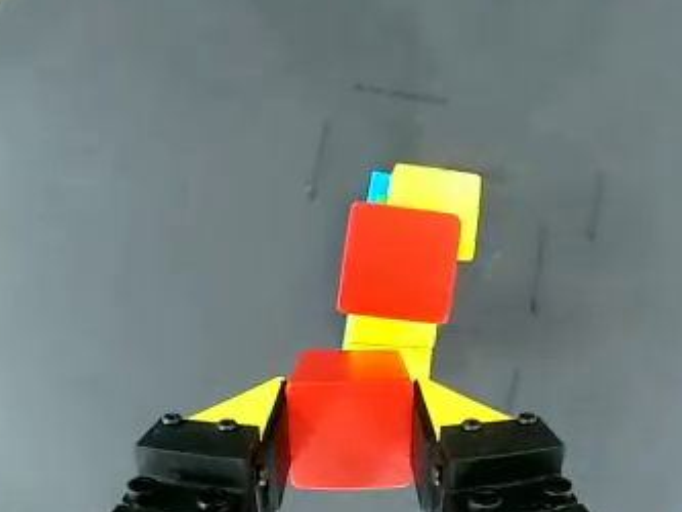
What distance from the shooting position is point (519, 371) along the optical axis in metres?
0.226

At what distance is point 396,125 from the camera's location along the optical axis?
22.7cm

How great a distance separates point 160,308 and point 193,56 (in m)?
0.155

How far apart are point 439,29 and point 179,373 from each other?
0.841 feet

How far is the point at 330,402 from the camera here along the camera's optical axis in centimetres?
9.7

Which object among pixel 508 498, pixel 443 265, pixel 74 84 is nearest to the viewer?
pixel 508 498

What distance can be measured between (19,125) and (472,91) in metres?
0.320

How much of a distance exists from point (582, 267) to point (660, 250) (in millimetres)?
59

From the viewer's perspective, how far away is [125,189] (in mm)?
243

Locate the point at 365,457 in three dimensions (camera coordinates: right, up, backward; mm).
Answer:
(5, -50, -99)

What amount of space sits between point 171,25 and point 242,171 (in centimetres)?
11.5

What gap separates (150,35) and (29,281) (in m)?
0.191

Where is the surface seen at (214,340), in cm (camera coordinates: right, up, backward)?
(-7.4, -5.0, -24.1)

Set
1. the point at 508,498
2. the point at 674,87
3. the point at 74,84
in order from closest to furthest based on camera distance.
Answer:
the point at 508,498, the point at 674,87, the point at 74,84

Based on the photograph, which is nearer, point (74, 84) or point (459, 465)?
point (459, 465)

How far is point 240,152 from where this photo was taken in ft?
0.773

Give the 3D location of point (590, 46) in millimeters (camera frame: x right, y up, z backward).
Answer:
(155, 129, -214)

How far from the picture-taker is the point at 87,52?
0.800 feet

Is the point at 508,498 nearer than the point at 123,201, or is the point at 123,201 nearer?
the point at 508,498

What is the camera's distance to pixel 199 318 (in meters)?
0.241

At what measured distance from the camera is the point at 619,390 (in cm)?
22.0

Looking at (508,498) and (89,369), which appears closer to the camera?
(508,498)

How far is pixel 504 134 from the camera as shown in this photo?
222 millimetres
